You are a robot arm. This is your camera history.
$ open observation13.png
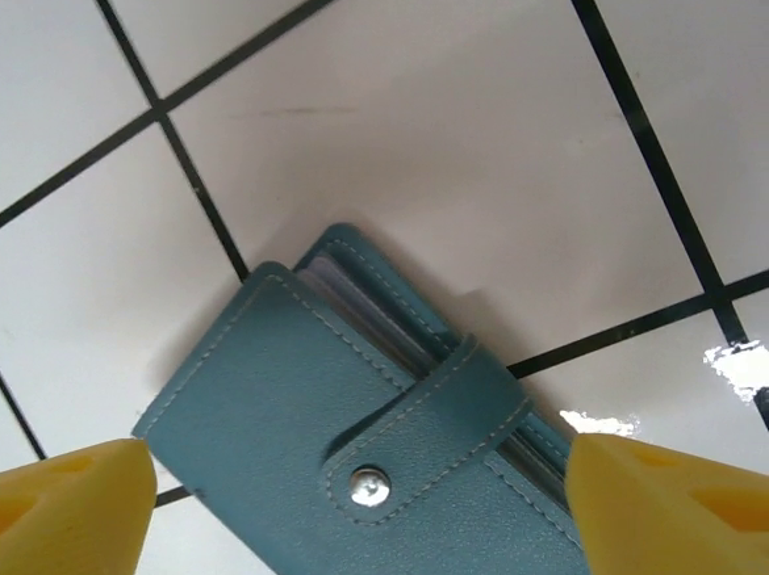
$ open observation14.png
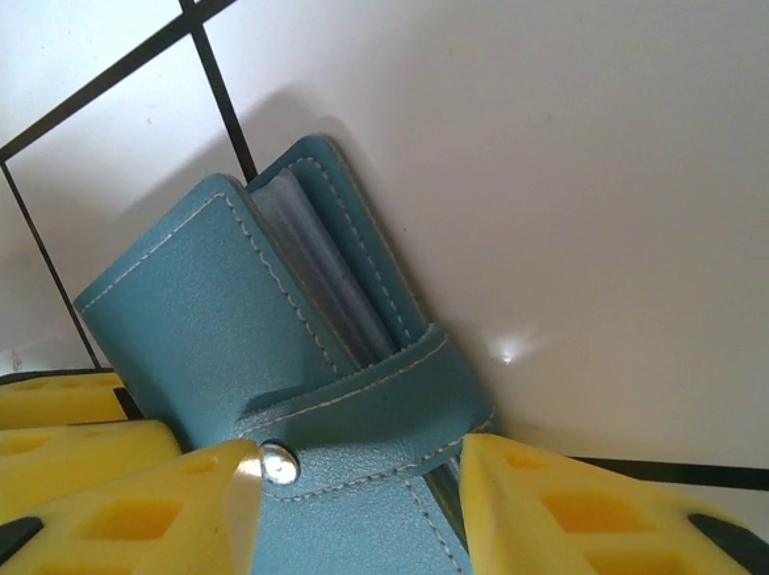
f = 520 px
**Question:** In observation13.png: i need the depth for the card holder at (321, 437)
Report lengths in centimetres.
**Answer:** The range from the camera to the card holder at (321, 437) is 12.7 cm.

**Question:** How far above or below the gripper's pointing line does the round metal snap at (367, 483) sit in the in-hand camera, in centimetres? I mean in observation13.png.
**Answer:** Looking through the wrist camera, the vertical separation between the gripper's forward line and the round metal snap at (367, 483) is 2.8 cm down.

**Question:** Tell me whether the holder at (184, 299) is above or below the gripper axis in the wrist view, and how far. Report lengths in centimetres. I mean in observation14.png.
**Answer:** The gripper's vertical error to the holder at (184, 299), expressed in its own frame, is 2.2 cm up.

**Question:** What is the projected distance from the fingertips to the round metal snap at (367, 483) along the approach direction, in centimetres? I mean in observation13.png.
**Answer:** The axial distance from the jaws to the round metal snap at (367, 483) is 2.0 cm.

